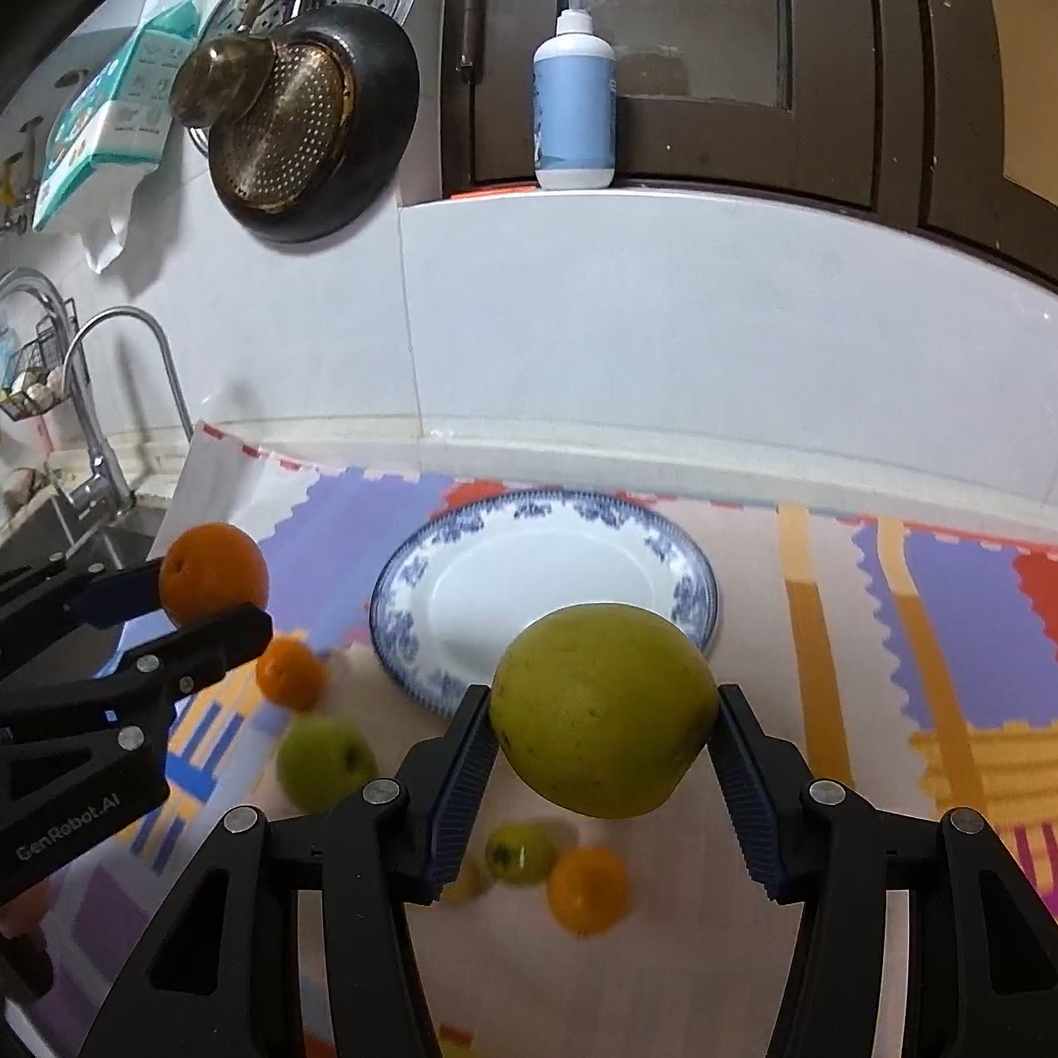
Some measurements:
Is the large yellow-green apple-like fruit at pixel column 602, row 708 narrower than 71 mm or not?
yes
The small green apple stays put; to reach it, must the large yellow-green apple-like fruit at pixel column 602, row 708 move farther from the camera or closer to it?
farther
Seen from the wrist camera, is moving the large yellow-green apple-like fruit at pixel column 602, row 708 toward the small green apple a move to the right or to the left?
left
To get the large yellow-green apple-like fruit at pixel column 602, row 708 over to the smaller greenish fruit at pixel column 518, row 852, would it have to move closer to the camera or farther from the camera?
farther
